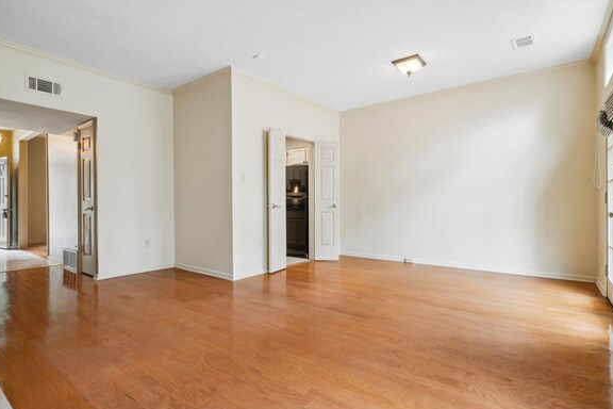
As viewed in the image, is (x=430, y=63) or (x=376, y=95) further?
(x=376, y=95)

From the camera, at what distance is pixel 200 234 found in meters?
4.89

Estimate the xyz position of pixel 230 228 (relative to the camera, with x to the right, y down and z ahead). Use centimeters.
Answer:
(-107, 33, 443)

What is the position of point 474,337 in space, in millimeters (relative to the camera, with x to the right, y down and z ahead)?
(1379, 1088, 2561)

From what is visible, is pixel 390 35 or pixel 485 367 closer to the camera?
pixel 485 367

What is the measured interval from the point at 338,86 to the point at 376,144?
1.43 meters

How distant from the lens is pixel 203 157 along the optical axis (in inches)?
189

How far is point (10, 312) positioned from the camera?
3.21m

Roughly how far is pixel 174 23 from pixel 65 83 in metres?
2.01

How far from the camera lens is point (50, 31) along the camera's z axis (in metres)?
3.44

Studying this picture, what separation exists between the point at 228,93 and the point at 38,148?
23.5 feet

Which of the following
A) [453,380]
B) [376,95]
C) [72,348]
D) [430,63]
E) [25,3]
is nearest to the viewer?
[453,380]

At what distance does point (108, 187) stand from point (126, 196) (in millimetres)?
266

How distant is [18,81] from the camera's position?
12.5 ft

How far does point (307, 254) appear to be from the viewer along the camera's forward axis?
6.39 meters

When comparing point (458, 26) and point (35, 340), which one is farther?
point (458, 26)

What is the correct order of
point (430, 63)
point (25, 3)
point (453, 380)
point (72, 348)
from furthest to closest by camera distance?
1. point (430, 63)
2. point (25, 3)
3. point (72, 348)
4. point (453, 380)

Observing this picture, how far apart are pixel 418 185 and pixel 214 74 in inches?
149

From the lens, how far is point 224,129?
450 cm

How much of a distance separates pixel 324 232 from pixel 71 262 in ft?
13.9

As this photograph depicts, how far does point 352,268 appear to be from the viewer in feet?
17.0

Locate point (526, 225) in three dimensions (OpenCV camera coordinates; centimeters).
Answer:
(324, 30, 455)

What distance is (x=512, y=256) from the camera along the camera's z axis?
4665mm
